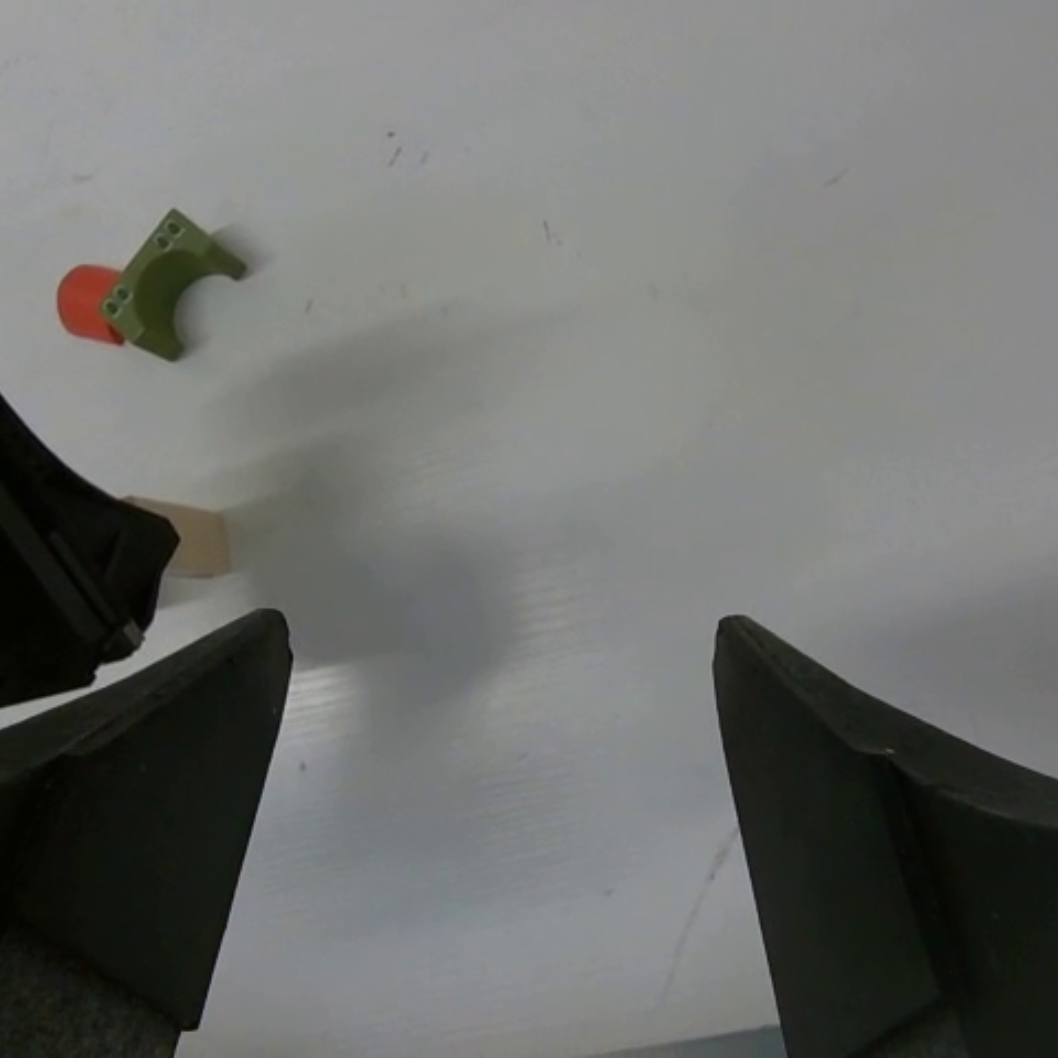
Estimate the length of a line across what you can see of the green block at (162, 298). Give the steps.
Actual span ≈ 5.9 cm
Edges: (130, 340), (210, 238)
Span in the image = √((210 − 130)² + (340 − 238)²) = 130 px
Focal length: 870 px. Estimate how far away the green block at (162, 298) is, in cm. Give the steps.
Distance from the camera = focal length × actual span / span in the image = 870 × 5.9 / 130 = 39.5 cm
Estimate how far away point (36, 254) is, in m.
0.440
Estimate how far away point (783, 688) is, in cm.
10.8
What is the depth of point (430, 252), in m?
0.394
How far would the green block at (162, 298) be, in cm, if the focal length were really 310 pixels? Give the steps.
Distance from the camera = focal length × actual span / span in the image = 310 × 5.9 / 130 = 14.1 cm
